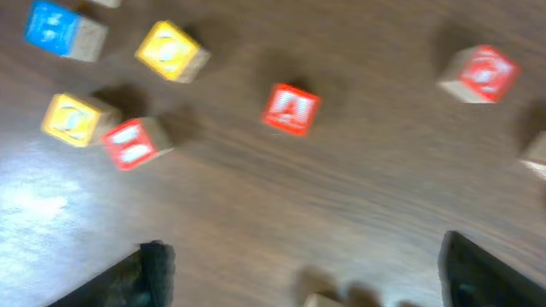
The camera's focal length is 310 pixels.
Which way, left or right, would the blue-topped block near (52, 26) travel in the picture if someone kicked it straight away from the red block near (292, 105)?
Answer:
left
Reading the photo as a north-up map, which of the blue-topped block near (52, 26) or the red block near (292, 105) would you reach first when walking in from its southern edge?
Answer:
the red block
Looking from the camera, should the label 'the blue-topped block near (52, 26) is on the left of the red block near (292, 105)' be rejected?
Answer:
no
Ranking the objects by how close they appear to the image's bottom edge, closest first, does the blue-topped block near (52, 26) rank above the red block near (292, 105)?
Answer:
no
